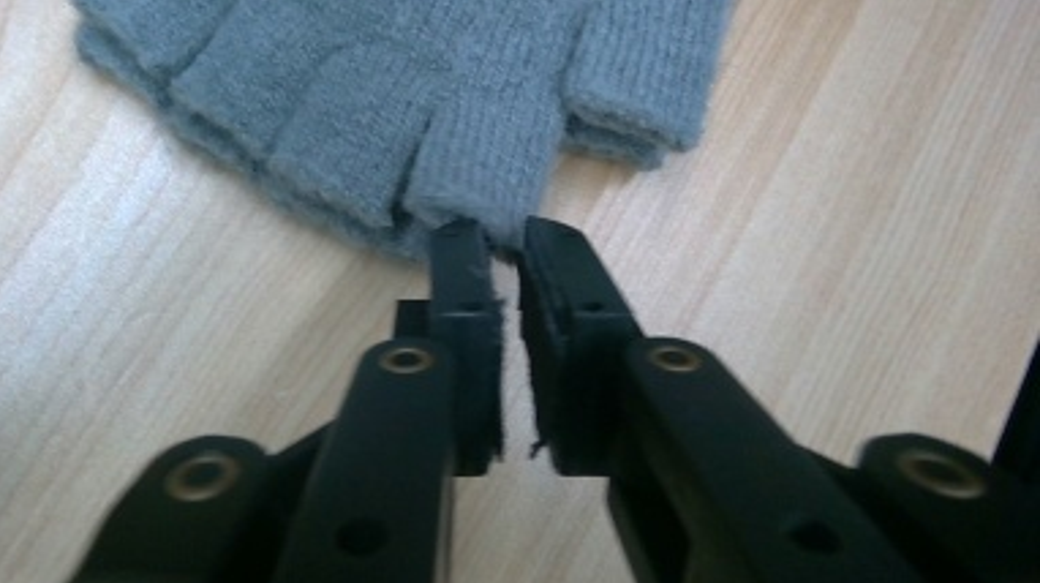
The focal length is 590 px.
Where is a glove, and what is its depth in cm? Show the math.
Location: (387, 80)
Edges: (156, 104), (703, 104)
Size in pixels = 703 - 156 = 547 px
Physical size ≈ 11.1 cm
Depth = focal length · physical size / size in pixels = 590 · 11.1 / 547 = 12.0 cm
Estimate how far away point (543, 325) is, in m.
0.085
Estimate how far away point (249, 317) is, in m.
0.118
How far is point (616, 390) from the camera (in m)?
0.079
